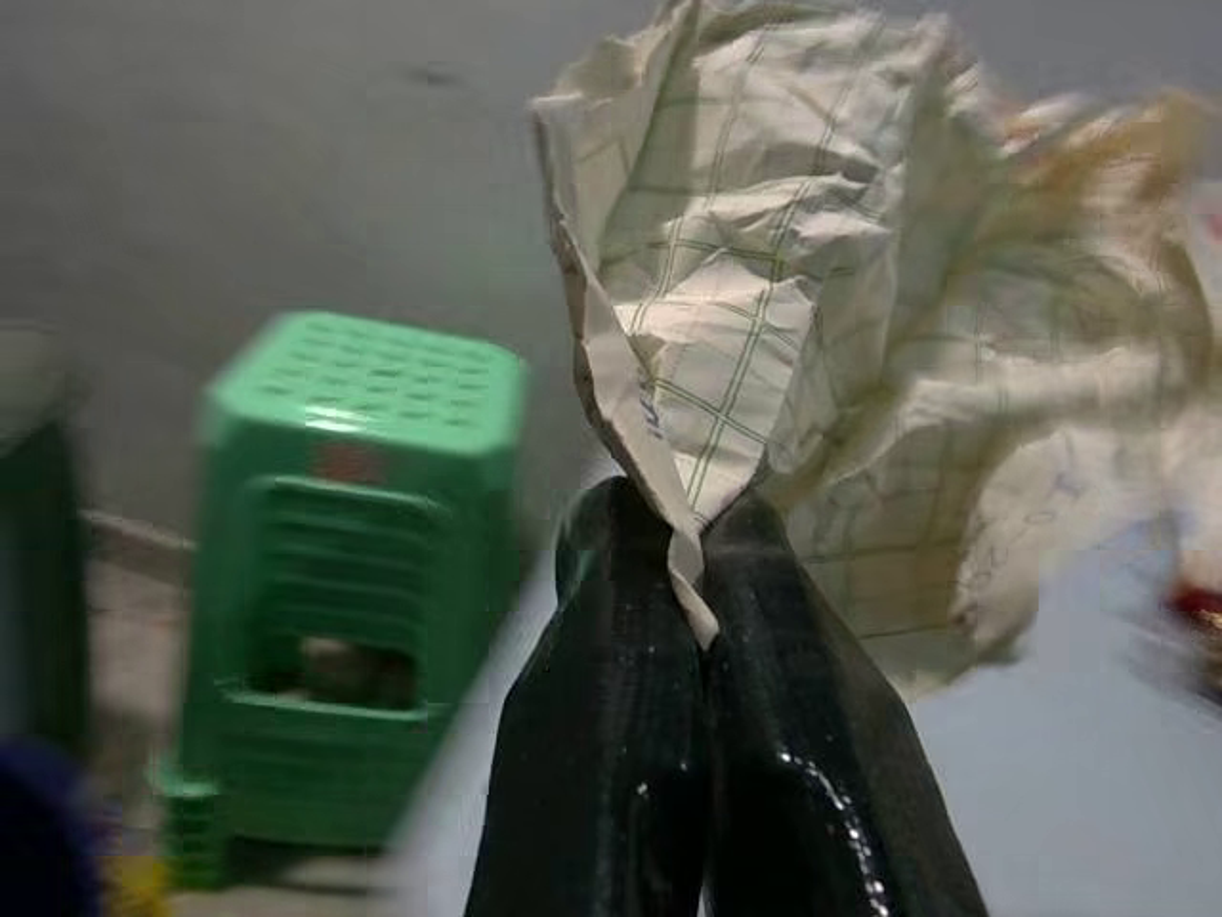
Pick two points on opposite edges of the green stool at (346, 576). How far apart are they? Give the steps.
Real span ≈ 58.8 cm
Endpoints: (310, 843), (382, 323)
Span in the image = √((382 − 310)² + (843 − 323)²) = 525 px
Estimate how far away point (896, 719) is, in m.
0.063
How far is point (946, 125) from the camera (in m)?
0.129
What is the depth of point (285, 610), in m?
0.780
